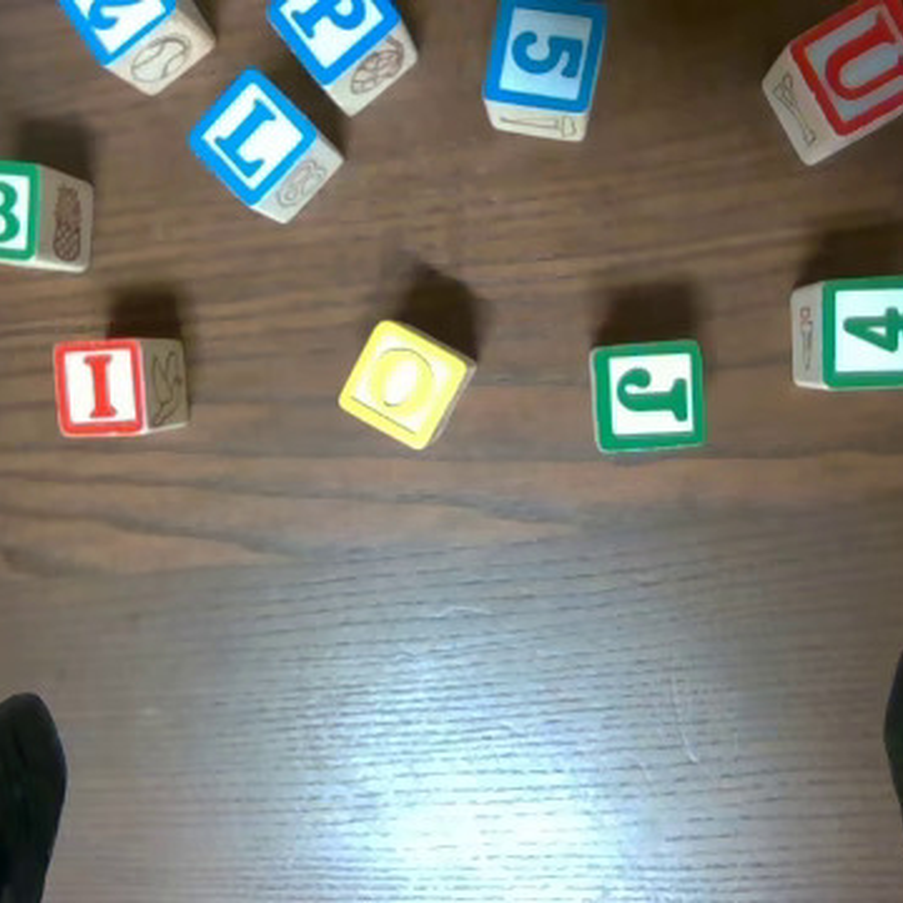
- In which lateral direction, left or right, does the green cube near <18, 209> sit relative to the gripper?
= left
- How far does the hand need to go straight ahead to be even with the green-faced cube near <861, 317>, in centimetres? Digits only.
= 14.6
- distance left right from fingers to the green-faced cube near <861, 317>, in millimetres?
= 112 to the right
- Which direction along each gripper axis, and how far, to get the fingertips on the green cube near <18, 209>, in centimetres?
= 13.5 to the left, 3.4 up, 18.6 forward
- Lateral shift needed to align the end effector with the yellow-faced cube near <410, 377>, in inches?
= 0.5 to the left
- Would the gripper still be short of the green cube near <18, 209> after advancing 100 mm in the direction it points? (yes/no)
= yes
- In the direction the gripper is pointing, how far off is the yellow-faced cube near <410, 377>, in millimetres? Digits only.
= 155
